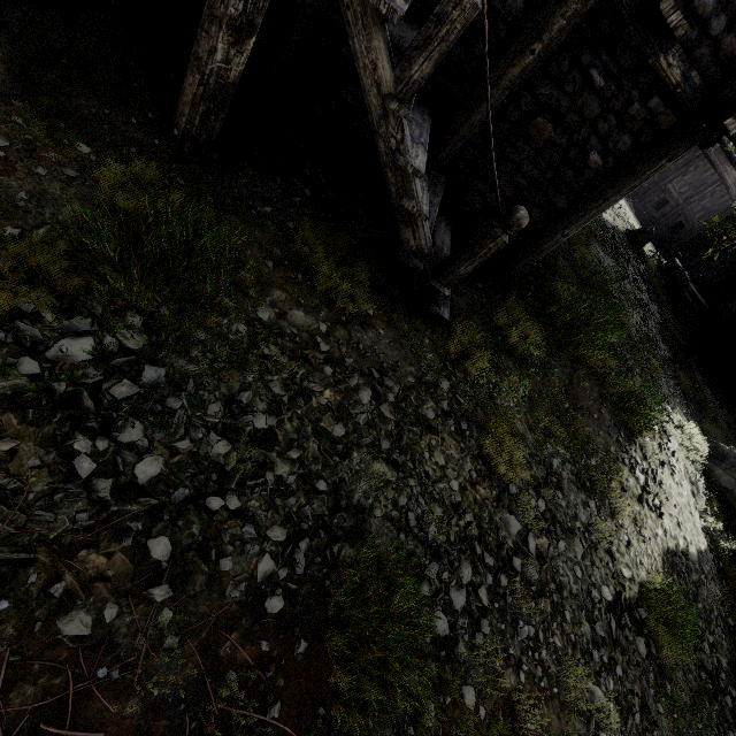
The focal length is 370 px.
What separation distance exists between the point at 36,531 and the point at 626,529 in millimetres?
7714

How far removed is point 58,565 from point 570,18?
711 centimetres

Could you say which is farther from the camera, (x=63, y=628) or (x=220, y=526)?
(x=220, y=526)

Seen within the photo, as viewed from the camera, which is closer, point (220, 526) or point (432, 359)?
point (220, 526)

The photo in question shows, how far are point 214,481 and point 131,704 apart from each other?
1271 millimetres

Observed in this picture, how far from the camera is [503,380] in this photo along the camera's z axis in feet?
20.1

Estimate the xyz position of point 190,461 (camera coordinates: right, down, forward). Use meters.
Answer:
(-1.34, 0.71, 2.77)

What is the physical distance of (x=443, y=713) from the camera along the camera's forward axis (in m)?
3.09

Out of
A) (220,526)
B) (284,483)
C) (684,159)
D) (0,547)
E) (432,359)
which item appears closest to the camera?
(0,547)

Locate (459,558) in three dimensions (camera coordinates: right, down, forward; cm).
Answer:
(98, 203, 393)

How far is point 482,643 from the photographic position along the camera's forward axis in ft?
11.7

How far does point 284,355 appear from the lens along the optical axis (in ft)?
12.0

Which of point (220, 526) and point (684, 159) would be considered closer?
point (220, 526)

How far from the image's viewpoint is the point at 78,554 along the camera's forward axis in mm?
2189

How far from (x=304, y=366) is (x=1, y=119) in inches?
127

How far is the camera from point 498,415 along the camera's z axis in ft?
18.4

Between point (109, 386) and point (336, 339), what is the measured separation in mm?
2237

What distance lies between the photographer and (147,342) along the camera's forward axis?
2961 millimetres

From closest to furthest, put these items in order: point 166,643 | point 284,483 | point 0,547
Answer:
point 0,547, point 166,643, point 284,483

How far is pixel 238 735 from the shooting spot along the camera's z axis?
2.19 meters

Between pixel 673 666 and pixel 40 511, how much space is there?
25.6 ft

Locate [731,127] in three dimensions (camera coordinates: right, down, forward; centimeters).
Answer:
(447, -296, 452)

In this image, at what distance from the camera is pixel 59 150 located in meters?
3.23
